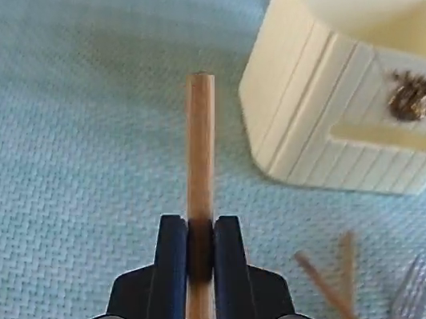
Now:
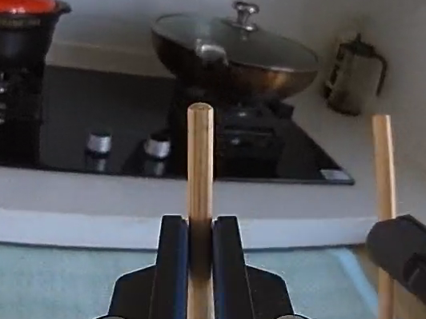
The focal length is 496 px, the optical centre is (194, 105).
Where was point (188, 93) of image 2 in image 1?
out of view
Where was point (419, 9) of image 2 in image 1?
out of view
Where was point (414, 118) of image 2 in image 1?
out of view
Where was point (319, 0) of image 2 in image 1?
out of view
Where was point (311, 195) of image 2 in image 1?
out of view
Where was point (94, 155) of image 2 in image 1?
out of view
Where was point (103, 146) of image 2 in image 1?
out of view
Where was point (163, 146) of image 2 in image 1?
out of view
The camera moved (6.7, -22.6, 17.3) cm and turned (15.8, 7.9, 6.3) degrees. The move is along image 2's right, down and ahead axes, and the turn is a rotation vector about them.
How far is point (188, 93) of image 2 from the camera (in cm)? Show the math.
Same point in image 1: out of view, so can't triangulate
Estimated depth ≈ 89.3 cm
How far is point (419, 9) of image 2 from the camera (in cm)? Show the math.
Same point in image 1: out of view, so can't triangulate
Estimated depth ≈ 100.2 cm
